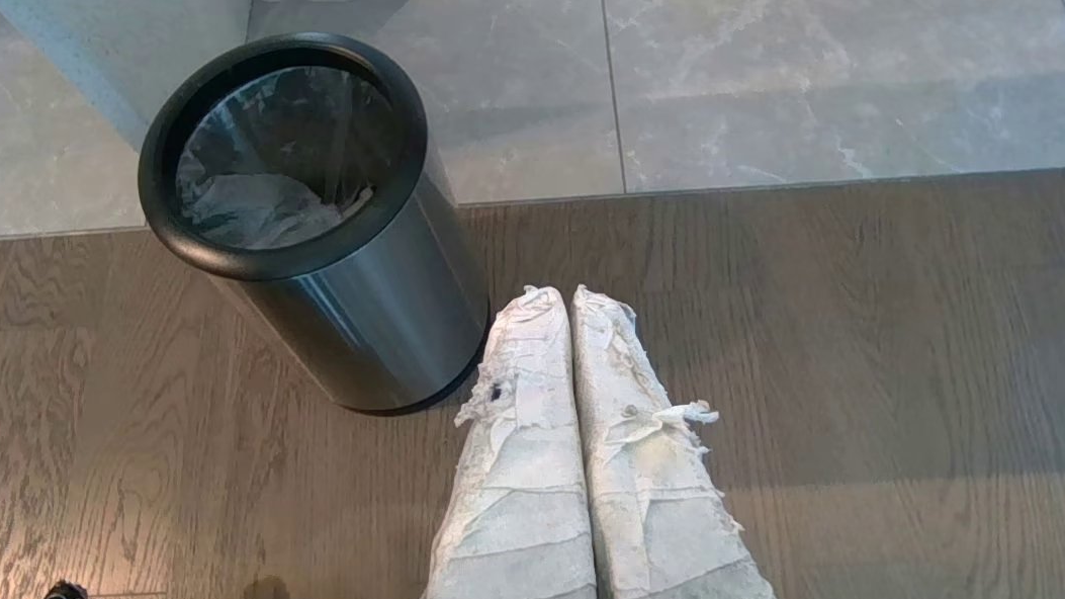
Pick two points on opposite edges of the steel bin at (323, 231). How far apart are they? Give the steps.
Physical size ≈ 18.5 cm
Edges: (252, 309), (426, 119)
Size in pixels = √((426 - 252)² + (309 - 119)²) = 258 px
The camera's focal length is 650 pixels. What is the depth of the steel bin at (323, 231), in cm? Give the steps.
Distance from the camera = focal length · physical size / size in pixels = 650 · 18.5 / 258 = 46.6 cm
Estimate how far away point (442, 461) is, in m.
0.710
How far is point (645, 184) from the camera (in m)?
0.813
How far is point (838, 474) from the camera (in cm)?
68.0
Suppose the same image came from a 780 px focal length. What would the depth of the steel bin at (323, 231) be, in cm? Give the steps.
Distance from the camera = focal length · physical size / size in pixels = 780 · 18.5 / 258 = 55.9 cm
